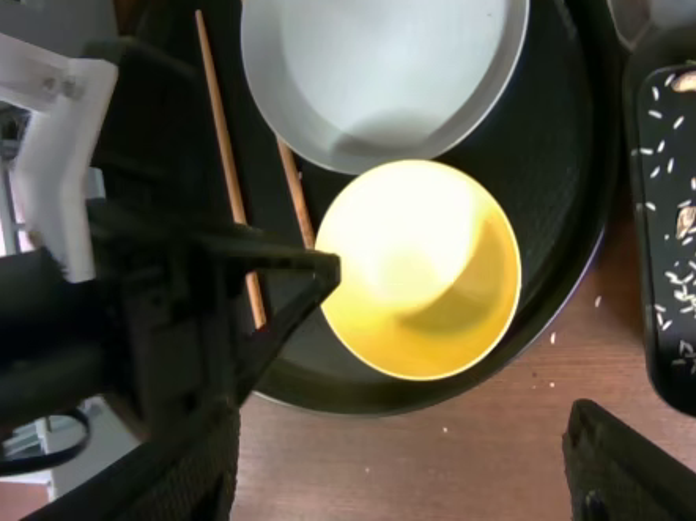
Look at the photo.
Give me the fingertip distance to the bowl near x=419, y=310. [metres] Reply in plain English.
Measured from the fingertips, the bowl near x=419, y=310 is 0.231m away.
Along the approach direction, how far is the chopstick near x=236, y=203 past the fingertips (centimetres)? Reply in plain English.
The fingertips would draw even with the chopstick near x=236, y=203 after a forward move of 27.2cm.
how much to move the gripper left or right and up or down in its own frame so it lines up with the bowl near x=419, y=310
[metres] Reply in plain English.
In the gripper's own frame, pointing the fingers straight at the bowl near x=419, y=310 calls for a shift of 0.012m right and 0.107m down.
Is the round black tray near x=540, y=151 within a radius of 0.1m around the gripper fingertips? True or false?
false
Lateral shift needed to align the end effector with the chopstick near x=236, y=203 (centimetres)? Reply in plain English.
Relative to the jaws, the side-to-side position of the chopstick near x=236, y=203 is 11.9cm left.
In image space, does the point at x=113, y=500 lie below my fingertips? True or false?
True.
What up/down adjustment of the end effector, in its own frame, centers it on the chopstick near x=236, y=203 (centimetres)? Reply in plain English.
The up/down offset of the chopstick near x=236, y=203 from the tool axis, in gripper coordinates, is 6.0cm down.
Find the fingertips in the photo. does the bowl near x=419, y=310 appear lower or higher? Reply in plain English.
The bowl near x=419, y=310 is higher in the photo.
